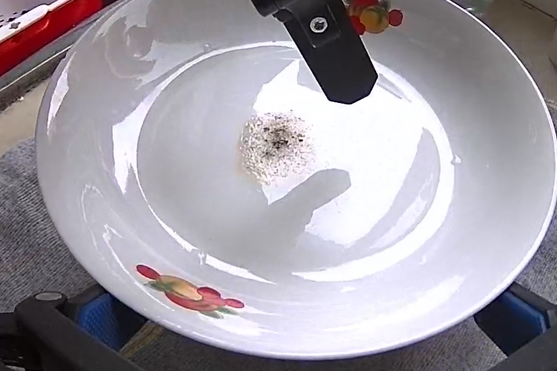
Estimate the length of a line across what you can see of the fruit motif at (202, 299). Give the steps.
Actual size ≈ 2.4 cm
Opposite edges: (148, 280), (235, 311)
Apparent size = sqrt((235 - 148)^2 + (311 - 280)^2) = 92 px
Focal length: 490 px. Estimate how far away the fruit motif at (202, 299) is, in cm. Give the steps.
Depth = focal length * actual size / apparent size = 490 * 2.4 / 92 = 12.8 cm
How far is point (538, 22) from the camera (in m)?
0.346
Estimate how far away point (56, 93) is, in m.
0.138
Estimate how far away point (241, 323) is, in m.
0.111
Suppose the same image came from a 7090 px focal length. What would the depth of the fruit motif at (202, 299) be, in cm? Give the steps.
Depth = focal length * actual size / apparent size = 7090 * 2.4 / 92 = 185.0 cm
